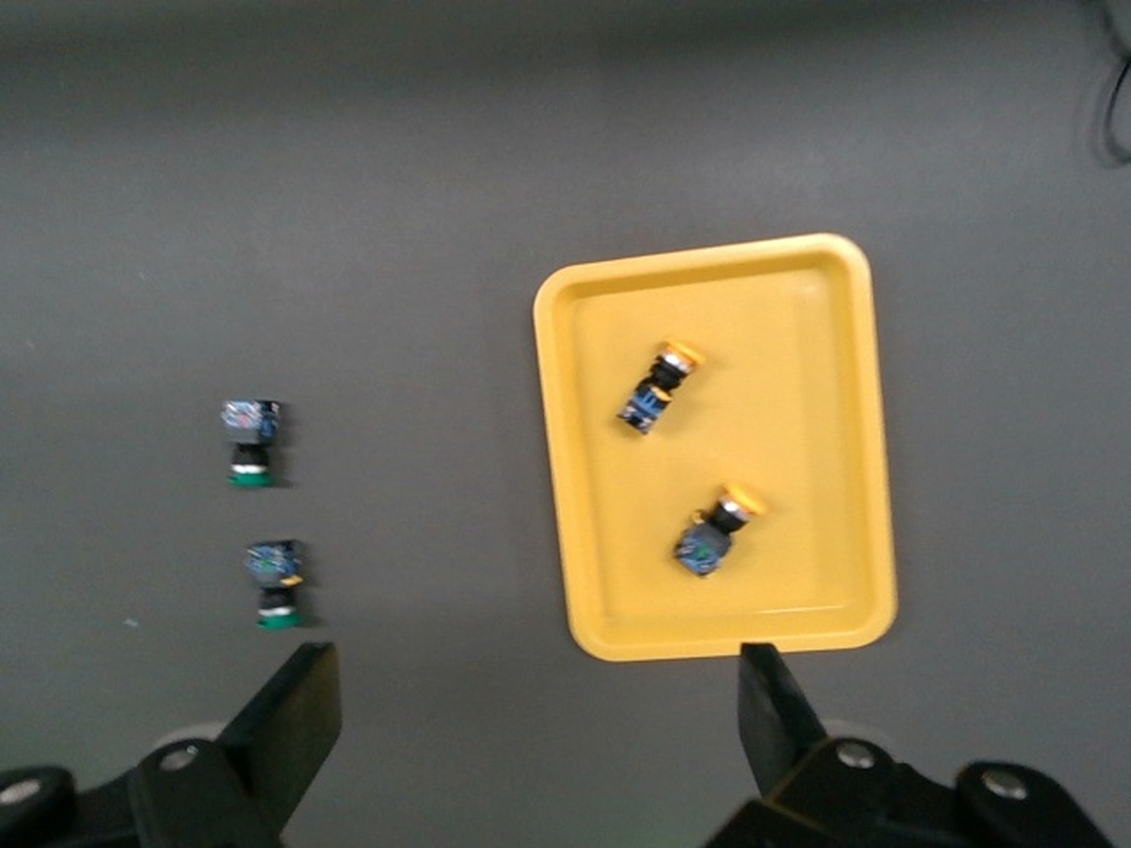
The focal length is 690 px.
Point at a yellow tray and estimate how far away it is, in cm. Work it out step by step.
Position in the image: (780, 416)
Opposite edges: (698, 249), (734, 652)
Size in the image = √((734 − 698)² + (652 − 249)²) = 405 px
True size ≈ 33.3 cm
Depth = focal length × true size ÷ size in the image = 690 × 33.3 ÷ 405 = 56.7 cm
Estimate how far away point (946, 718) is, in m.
0.576
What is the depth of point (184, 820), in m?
0.087
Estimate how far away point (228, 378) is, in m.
0.633
